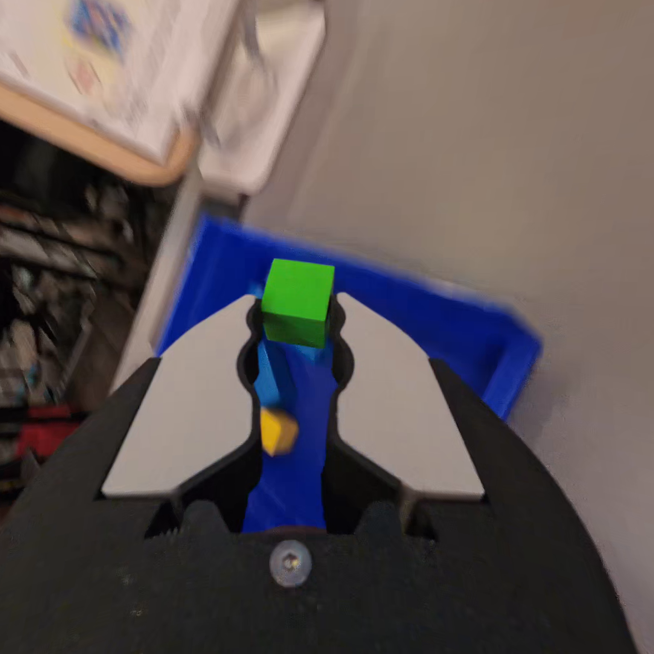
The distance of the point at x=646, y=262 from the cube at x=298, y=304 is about 23.5 cm.
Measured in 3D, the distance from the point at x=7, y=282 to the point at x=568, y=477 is 276.5 cm.
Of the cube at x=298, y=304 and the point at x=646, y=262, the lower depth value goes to the cube at x=298, y=304.
